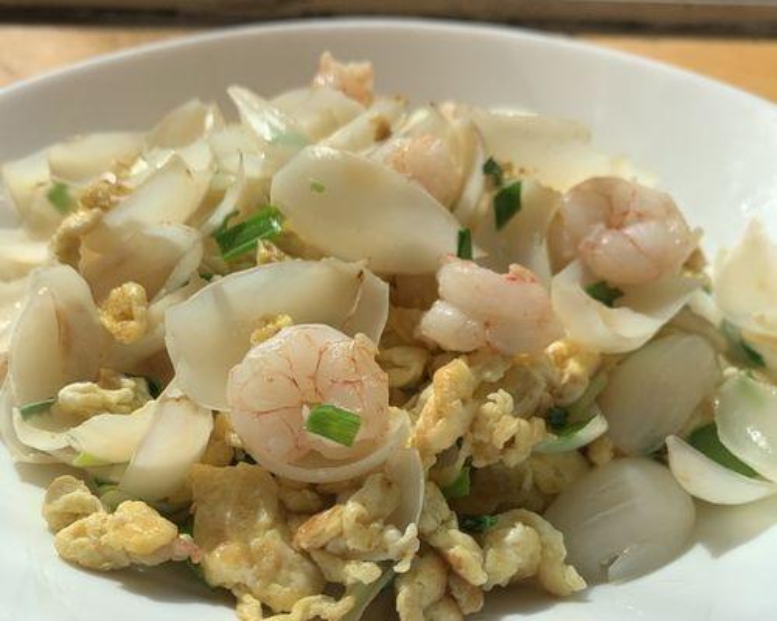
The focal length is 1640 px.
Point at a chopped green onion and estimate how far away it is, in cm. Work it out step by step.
Position in the image: (247, 233)
Edge pixels: (219, 247), (282, 215)
Size in the image = √((282 - 219)² + (247 - 215)²) = 71 px
Real size ≈ 1.5 cm
Depth = focal length · real size / size in the image = 1640 · 1.5 / 71 = 34.6 cm
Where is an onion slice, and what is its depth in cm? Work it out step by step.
Position in the image: (623, 519)
Edge pixels: (564, 534), (692, 502)
Size in the image = √((692 - 564)² + (534 - 502)²) = 132 px
Real size ≈ 2.7 cm
Depth = focal length · real size / size in the image = 1640 · 2.7 / 132 = 33.5 cm
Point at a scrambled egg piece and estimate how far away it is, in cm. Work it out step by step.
Position in the image: (249, 536)
Edge pixels: (202, 464), (292, 606)
Size in the image = √((292 - 202)² + (606 - 464)²) = 168 px
Real size ≈ 3.1 cm
Depth = focal length · real size / size in the image = 1640 · 3.1 / 168 = 30.3 cm
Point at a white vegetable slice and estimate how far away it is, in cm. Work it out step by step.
Position in the image: (261, 301)
Edge pixels: (168, 351), (375, 277)
Size in the image = √((375 - 168)² + (351 - 277)²) = 220 px
Real size ≈ 4.4 cm
Depth = focal length · real size / size in the image = 1640 · 4.4 / 220 = 32.8 cm
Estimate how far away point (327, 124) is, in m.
0.383
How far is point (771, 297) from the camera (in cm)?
36.3
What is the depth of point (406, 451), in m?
0.312
